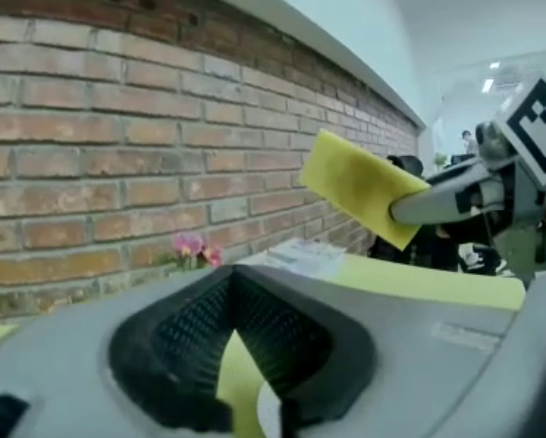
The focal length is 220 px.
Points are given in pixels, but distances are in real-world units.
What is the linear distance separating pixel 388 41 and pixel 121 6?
1.56 meters

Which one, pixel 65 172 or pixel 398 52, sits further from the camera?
pixel 398 52

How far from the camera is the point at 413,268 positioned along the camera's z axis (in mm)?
538

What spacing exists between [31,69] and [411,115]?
8.166 feet

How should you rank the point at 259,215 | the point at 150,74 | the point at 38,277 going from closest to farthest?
the point at 38,277 < the point at 150,74 < the point at 259,215

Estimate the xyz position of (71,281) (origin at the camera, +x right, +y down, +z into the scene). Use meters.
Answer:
(-0.333, 0.131, 0.292)

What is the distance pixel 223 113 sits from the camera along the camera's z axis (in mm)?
468

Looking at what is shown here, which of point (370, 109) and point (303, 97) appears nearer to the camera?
point (303, 97)

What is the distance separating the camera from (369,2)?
89.9 centimetres

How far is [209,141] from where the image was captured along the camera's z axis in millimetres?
451

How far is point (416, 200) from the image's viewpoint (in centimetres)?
20.7

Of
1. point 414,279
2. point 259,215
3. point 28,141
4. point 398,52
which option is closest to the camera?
point 28,141

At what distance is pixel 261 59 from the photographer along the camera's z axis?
0.53 m

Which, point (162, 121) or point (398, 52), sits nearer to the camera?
point (162, 121)

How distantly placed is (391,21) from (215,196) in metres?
2.00

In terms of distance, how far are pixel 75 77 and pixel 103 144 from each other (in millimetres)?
134

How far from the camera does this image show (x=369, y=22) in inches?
33.35

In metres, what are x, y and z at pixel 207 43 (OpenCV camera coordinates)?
(-0.140, -0.408, 0.395)

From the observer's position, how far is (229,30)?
431 mm

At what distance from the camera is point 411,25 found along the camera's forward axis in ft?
6.89

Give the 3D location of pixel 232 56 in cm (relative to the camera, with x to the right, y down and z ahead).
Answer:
(-8.9, -40.8, 45.5)

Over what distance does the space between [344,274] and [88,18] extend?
77.7 centimetres

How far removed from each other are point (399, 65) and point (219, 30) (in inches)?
60.06
